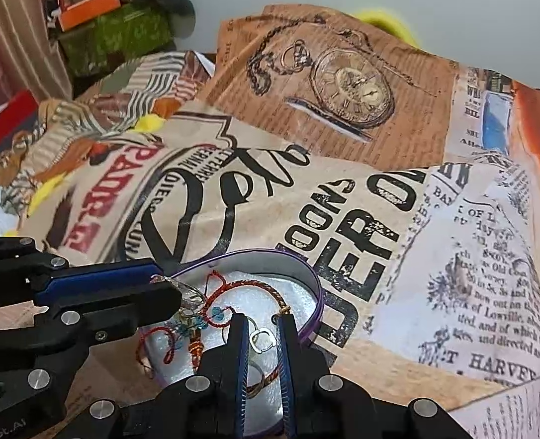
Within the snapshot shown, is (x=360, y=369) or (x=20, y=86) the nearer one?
(x=360, y=369)

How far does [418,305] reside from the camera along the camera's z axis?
0.170m

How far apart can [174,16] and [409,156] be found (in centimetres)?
153.6

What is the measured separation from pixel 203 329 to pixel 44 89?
174.6cm

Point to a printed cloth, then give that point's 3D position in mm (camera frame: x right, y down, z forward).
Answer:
(391,228), at (87, 5, 208)

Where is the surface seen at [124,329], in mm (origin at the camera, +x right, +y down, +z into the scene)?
(-53, 39, 98)

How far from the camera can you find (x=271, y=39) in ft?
1.325

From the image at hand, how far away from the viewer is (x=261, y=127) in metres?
0.389

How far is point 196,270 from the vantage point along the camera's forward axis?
17.0cm

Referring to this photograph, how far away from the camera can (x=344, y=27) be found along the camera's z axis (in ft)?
1.434

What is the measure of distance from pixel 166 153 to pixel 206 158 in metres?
0.037

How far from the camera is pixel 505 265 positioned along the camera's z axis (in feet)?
0.588

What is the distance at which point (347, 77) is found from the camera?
400 millimetres

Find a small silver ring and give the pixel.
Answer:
[263,340]

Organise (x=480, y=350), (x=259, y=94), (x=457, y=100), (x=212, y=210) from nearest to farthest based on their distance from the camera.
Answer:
(x=480, y=350), (x=212, y=210), (x=259, y=94), (x=457, y=100)

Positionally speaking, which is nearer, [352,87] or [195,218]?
[195,218]

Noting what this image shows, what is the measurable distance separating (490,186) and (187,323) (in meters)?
0.281

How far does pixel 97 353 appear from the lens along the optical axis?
0.531ft

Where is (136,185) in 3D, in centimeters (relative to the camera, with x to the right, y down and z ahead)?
(-10.6, -2.9, 22.8)
